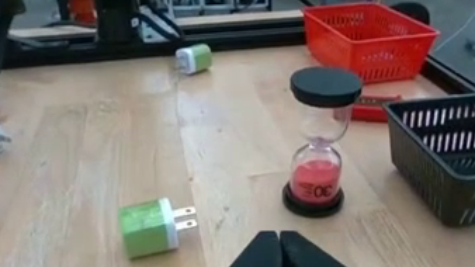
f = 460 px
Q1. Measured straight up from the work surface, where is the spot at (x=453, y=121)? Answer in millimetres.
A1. About 33 millimeters

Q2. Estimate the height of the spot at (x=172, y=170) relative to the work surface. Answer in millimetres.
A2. About 0 millimeters

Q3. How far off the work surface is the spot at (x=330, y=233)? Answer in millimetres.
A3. About 0 millimeters

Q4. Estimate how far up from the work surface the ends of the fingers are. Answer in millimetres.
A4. About 137 millimeters

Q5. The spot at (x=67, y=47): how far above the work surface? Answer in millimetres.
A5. About 21 millimeters

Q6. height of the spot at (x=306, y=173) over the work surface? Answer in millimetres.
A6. About 30 millimeters

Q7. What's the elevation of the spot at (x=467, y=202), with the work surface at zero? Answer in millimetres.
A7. About 28 millimeters

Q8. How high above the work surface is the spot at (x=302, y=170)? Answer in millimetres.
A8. About 31 millimeters

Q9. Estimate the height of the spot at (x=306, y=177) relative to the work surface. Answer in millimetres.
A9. About 28 millimeters

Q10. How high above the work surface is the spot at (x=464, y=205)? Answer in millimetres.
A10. About 24 millimeters

